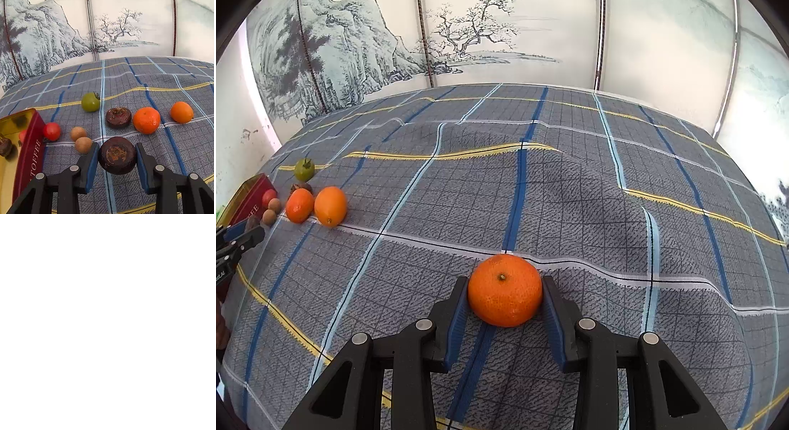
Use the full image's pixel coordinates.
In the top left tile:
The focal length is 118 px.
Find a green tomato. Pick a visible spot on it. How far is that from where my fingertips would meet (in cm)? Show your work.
Where the fingertips would meet: pixel (117, 146), depth ≈ 13.1 cm
Green tomato: pixel (90, 105), depth ≈ 21.1 cm
Forward = object depth − fingertip depth = 21.1 − 13.1 = 8.0 cm
Right of the fingertips ≈ -4.9 cm
Down from the fingertips ≈ -5.4 cm
Straight-line distance = √(forward² + right² + down²) = √(8.0² + (-4.9)² + (-5.4)²) = 10.8 cm
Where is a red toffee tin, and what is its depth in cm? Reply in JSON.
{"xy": [31, 158], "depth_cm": 12.0}
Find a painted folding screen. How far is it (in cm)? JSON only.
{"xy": [108, 28], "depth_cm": 50.8}
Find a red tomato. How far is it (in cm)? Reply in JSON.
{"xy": [52, 131], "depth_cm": 16.6}
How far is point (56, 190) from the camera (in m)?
0.061
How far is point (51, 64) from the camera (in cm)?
55.9
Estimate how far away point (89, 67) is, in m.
0.446
